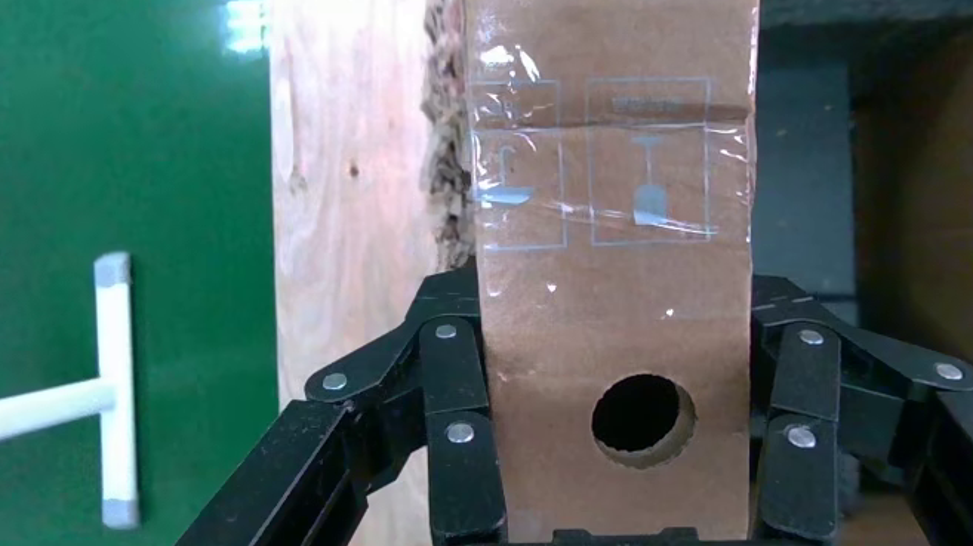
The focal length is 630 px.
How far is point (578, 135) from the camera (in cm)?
11.5
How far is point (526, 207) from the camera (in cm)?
11.8
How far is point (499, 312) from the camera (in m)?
0.122
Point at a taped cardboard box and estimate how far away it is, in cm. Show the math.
Location: (585, 295)
Opposite edges: (479, 240), (748, 238)
Apparent size = √((748 - 479)² + (240 - 238)²) = 269 px
Physical size ≈ 5.1 cm
Distance from the camera = focal length × physical size / apparent size = 630 × 5.1 / 269 = 11.9 cm
